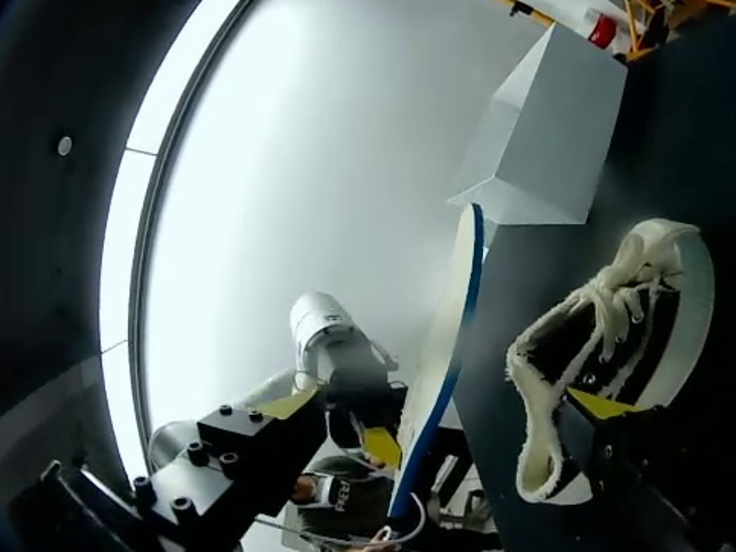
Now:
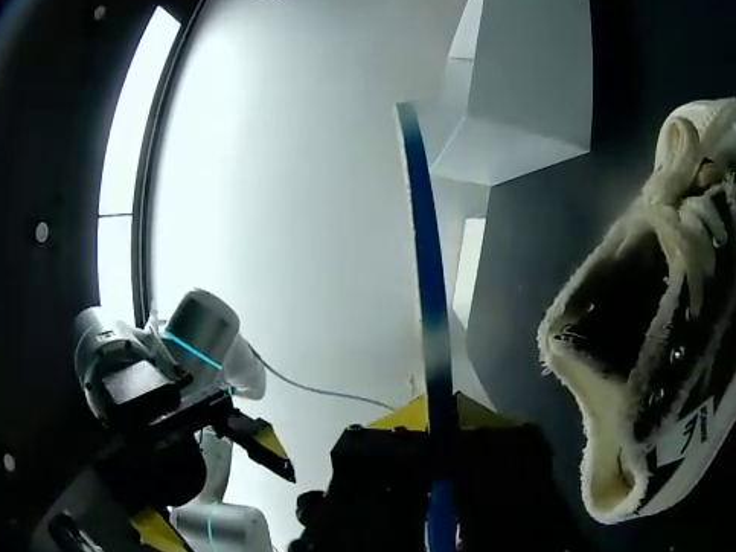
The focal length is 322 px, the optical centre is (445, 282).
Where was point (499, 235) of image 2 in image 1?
[495, 269]
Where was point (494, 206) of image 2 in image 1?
[498, 241]
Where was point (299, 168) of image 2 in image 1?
[326, 156]
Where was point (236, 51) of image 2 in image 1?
[295, 26]
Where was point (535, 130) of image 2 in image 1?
[546, 198]
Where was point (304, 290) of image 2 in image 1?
[302, 271]
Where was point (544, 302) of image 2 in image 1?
[517, 331]
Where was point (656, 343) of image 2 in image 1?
[573, 369]
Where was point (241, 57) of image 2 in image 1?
[298, 33]
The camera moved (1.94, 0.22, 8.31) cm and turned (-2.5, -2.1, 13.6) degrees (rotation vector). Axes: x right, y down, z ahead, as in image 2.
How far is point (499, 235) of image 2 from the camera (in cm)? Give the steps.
In image 1: (495, 269)
Lens distortion: small
With the camera's turn undone = (495, 269) rotated by (2.5, 2.1, -13.6) degrees = (501, 242)
Parallax in y = 242 − 235 = 7 px, too small to triangulate
Depth ≈ 59.3 cm
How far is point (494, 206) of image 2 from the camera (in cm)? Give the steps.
In image 1: (498, 241)
Lens distortion: small
With the camera's turn undone = (498, 241) rotated by (2.5, 2.1, -13.6) degrees = (498, 214)
Parallax in y = 214 − 206 = 8 px, too small to triangulate
Depth ≈ 64.0 cm
